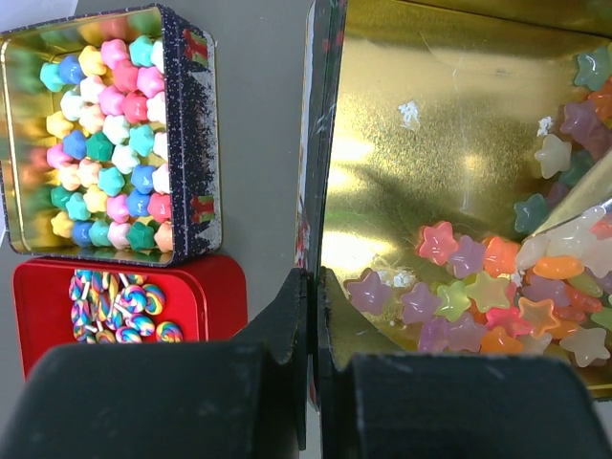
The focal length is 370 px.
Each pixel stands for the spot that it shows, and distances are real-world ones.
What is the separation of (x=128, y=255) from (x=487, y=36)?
11.22 inches

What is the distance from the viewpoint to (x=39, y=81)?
0.32 metres

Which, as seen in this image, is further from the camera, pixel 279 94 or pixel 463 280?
pixel 279 94

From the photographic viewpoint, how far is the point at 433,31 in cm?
21.5

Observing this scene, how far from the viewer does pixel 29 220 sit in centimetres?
31.7

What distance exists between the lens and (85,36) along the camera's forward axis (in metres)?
0.29

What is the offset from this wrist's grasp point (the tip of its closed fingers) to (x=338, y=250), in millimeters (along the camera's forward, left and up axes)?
(86, -16, 7)

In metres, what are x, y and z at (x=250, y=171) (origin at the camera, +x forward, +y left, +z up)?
(0.281, 0.046, 0.044)

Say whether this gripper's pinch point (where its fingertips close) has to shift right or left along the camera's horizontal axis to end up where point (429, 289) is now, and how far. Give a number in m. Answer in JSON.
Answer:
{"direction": "right", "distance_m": 0.072}

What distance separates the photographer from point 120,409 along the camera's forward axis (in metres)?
0.03

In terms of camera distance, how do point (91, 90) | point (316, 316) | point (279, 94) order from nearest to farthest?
1. point (316, 316)
2. point (279, 94)
3. point (91, 90)

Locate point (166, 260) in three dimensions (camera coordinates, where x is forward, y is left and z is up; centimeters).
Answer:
(25.9, 10.0, -2.1)

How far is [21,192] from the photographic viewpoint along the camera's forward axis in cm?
31.3

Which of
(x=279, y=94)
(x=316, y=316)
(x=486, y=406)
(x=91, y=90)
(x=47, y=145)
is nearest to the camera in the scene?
(x=486, y=406)

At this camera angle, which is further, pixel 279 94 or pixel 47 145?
pixel 47 145

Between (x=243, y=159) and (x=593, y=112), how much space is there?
22.2 cm

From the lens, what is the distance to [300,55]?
25.6 centimetres

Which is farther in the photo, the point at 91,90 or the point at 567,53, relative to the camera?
the point at 91,90

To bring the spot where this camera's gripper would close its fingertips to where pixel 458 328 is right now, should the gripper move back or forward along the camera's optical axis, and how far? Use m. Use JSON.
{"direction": "forward", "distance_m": 0.075}

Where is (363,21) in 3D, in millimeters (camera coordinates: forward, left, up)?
(219, -31, 123)

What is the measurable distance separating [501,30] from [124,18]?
241 mm

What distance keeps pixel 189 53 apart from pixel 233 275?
159mm

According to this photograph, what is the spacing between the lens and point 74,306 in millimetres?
341

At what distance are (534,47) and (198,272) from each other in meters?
0.25

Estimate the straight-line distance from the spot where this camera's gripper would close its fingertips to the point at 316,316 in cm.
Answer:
4.8

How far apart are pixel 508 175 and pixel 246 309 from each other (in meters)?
0.21

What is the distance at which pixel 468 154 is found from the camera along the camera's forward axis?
0.22 metres
